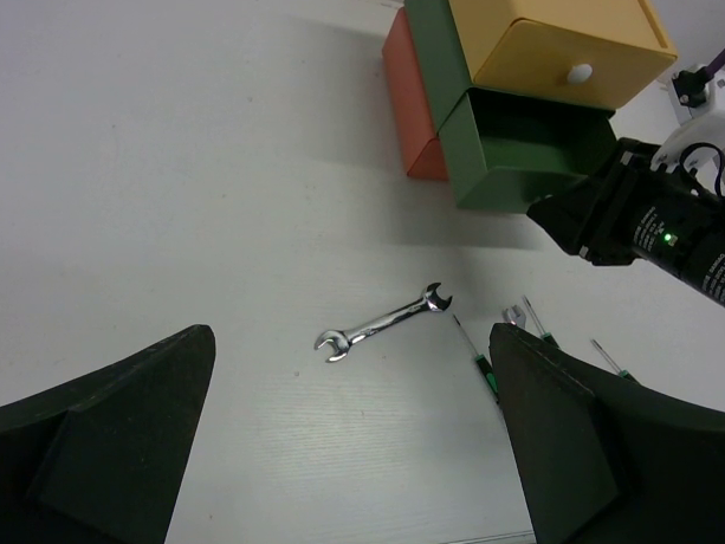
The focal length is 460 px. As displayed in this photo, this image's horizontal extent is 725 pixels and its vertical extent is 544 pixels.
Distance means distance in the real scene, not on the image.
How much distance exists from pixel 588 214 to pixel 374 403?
23.7 centimetres

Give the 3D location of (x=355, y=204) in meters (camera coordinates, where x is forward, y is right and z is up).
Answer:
(0.486, -0.007, 0.071)

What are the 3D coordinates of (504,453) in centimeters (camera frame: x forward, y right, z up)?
(43.1, 13.5, -17.2)

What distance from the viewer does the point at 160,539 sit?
112 mm

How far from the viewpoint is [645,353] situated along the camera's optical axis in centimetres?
54.3

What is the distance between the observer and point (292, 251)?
0.441 m

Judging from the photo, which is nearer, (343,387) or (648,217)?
(648,217)

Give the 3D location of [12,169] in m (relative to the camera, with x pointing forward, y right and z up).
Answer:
(0.383, -0.289, 0.084)

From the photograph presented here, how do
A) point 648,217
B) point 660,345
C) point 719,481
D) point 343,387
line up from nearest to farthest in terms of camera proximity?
1. point 719,481
2. point 648,217
3. point 343,387
4. point 660,345

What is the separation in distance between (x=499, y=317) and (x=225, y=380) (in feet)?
0.940

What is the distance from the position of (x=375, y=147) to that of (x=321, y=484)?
1.161 feet

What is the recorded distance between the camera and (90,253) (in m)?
0.378

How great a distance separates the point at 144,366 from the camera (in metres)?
0.107

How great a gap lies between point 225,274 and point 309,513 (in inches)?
8.25

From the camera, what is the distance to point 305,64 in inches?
21.32

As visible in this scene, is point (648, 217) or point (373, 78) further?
point (373, 78)

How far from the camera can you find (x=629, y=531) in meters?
0.073

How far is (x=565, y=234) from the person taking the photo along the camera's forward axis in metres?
0.388

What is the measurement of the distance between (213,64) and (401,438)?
42.6cm

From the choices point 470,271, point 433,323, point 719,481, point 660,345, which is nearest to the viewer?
point 719,481

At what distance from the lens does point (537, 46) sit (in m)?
0.378

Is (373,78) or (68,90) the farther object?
(373,78)

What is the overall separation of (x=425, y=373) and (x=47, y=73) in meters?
0.446
